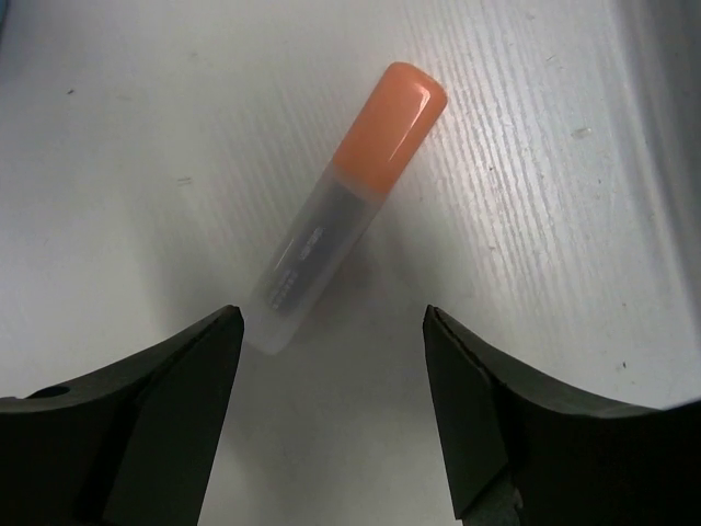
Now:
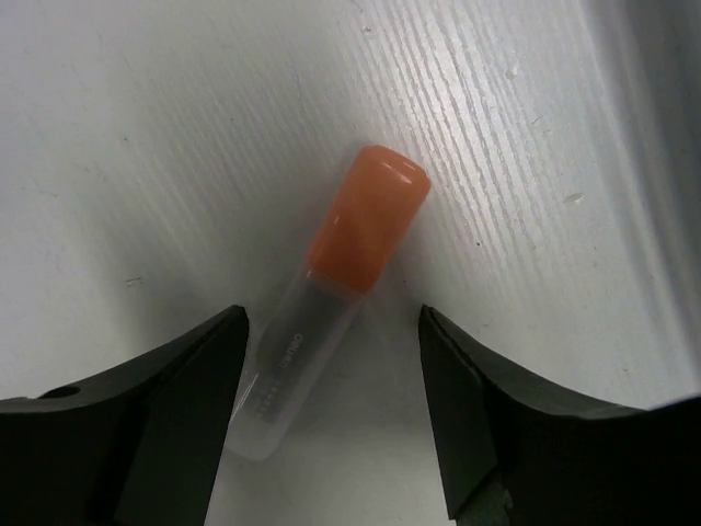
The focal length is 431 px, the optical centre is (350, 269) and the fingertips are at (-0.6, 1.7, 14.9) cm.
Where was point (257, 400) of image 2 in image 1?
[275, 291]
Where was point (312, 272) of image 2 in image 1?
[336, 169]
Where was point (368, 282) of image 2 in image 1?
[386, 184]
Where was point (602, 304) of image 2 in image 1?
[604, 234]
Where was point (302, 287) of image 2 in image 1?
[326, 184]
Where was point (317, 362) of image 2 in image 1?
[332, 260]
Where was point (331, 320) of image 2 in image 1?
[349, 218]
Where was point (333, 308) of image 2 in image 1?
[353, 208]
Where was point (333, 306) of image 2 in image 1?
[353, 206]
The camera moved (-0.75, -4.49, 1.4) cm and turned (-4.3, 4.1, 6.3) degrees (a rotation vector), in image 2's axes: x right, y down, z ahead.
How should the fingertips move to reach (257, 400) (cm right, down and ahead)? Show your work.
Same point in image 1: (275, 291)
Lens distortion: small
Corrected for the turn = (275, 291) rotated by (4.3, -4.1, -6.3) degrees = (244, 269)
Shift in y = 269 - 400 = -131 px
Pixels from centre = 269 - 269 = 0 px
Depth = (focal length × move down - pixels from centre × move ahead) / shift = (431 × (-4.49) - 0 × 1.4) / (-131) = (-1935.19 - 0) / (-131) = -1935.19 / (-131) = 14.8 cm
Right of the camera = (x - centre x) × depth / focal length = (257 - 350) × 14.8 / 431 = -3.2 cm
Down from the camera = (y - centre y) × depth / focal length = (400 - 269) × 14.8 / 431 = 4.5 cm
From the fingertips = (right, down, depth) - fingertips = (-3.2, 4.5, 14.8) - (-0.6, 1.7, 14.9) = (-2.6, 2.8, -0.1) cm
Between the fingers? maybe
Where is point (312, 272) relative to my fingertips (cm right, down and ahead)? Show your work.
Same point in image 1: (336, 169)
Lens distortion: small
Corrected for the turn = (336, 169) rotated by (4.3, -4.1, -6.3) degrees = (291, 138)
Shift in y = 138 - 272 = -134 px
Pixels from centre = 138 - 269 = -131 px
Depth = (focal length × move down - pixels from centre × move ahead) / shift = (431 × (-4.49) - (-131) × 1.4) / (-134) = (-1935.19 - (-183.4)) / (-134) = -1751.79 / (-134) = 13.1 cm
Right of the camera = (x - centre x) × depth / focal length = (312 - 350) × 13.1 / 431 = -1.2 cm
Down from the camera = (y - centre y) × depth / focal length = (272 - 269) × 13.1 / 431 = 0.1 cm
From the fingertips = (right, down, depth) - fingertips = (-1.2, 0.1, 13.1) - (-0.6, 1.7, 14.9) = (-0.6, -1.6, -1.8) cm
Between the fingers? no
